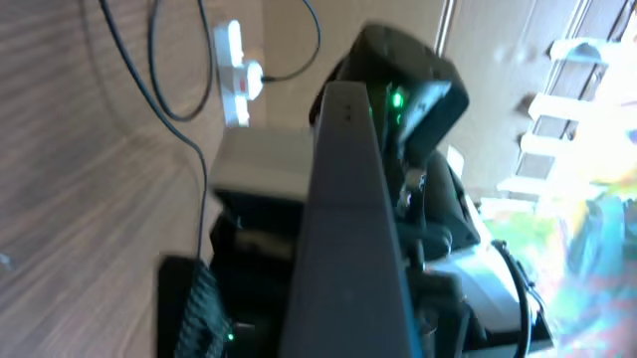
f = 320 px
Along the optical axis, the spot at (159, 192) is offset behind the spot at (446, 186) by 0.112 metres.
Looking through the camera, the dark slab at (342, 219) is about 0.067 metres away.
By my estimate, the spot at (191, 103) is 0.400 metres from the camera.
Going straight from the dark slab at (342, 219) to the spot at (159, 192) covers 0.320 metres.
The distance between the camera and the spot at (175, 23) comes out to 0.346 metres.
The camera sees the spot at (114, 281) at a depth of 0.270 metres.
